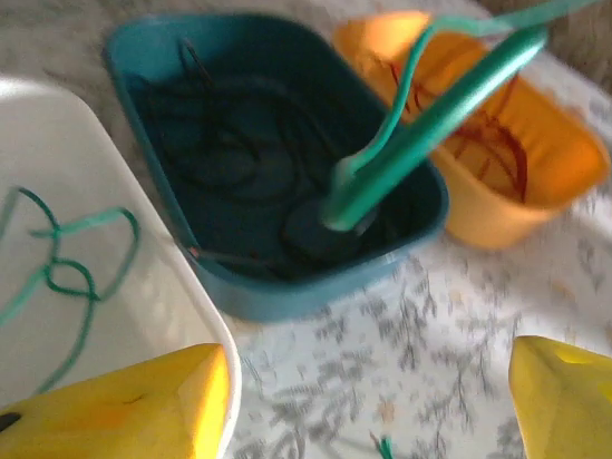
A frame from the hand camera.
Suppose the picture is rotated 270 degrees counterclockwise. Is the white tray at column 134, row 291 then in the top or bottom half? top
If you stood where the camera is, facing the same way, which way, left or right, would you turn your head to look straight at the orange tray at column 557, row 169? right
